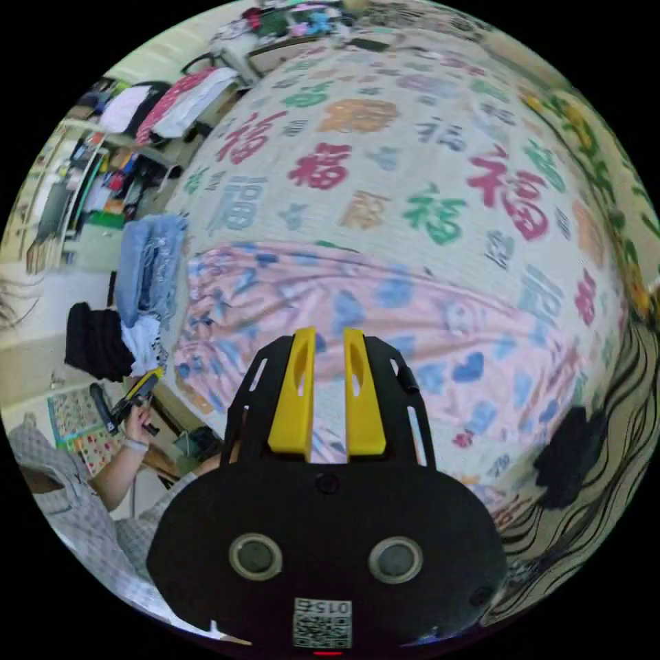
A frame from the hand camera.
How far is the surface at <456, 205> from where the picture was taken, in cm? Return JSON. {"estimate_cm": 21.8}
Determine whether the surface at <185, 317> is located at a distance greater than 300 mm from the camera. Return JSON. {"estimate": true}
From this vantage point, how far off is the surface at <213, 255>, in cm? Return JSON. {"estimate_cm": 33.6}
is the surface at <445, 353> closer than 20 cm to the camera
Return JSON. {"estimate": false}
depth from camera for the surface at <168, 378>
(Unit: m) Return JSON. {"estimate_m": 0.417}
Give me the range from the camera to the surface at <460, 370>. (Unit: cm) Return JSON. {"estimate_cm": 24.9}
